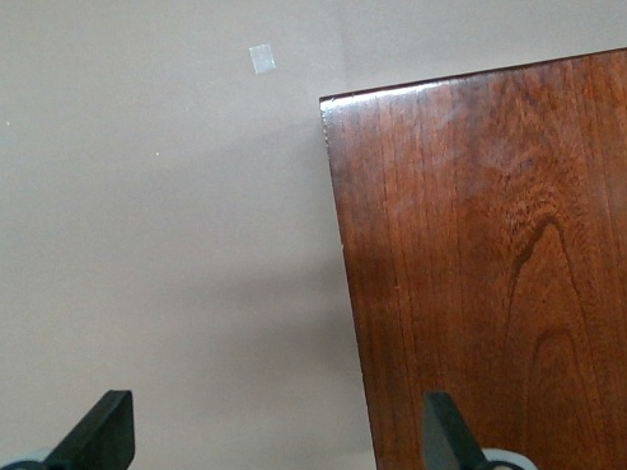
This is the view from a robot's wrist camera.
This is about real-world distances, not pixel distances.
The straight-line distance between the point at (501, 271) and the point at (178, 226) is 38 centimetres.
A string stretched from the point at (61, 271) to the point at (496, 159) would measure 52 centimetres.
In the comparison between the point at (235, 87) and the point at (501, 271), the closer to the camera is the point at (501, 271).
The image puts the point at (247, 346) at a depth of 62 centimetres.
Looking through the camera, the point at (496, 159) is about 36 centimetres away.
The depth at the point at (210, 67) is 56 centimetres.
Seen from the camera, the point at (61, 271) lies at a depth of 61 centimetres.
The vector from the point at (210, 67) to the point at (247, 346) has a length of 34 centimetres.
